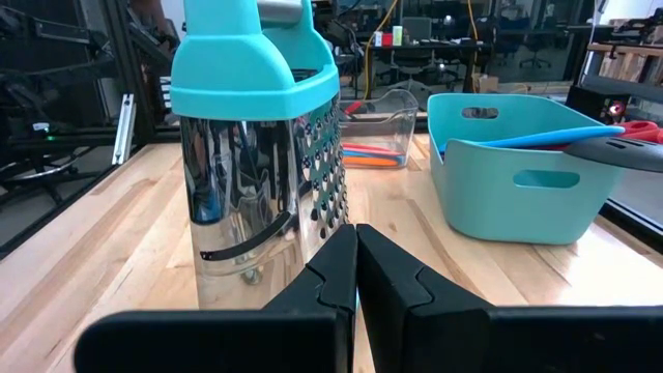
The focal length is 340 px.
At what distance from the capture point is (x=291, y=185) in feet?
0.59

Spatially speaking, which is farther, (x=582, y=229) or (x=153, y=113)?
(x=153, y=113)

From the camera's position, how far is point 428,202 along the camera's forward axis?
1.537ft

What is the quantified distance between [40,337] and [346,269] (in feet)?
1.07

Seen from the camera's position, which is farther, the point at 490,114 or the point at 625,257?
the point at 490,114

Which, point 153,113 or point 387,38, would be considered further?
point 387,38

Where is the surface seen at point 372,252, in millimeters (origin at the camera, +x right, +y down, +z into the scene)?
(11, 17, 84)

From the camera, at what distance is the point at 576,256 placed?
1.171ft

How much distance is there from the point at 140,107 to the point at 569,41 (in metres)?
5.45

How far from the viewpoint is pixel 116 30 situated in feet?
2.04

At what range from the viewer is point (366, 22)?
4.42 m

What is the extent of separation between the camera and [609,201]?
440 millimetres

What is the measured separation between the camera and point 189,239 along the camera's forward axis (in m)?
0.40

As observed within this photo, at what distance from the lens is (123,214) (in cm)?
45.3

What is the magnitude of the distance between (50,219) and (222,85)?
441mm

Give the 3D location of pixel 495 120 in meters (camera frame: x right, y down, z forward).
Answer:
(0.275, -0.103, 0.555)

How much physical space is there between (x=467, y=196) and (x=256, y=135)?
0.899ft

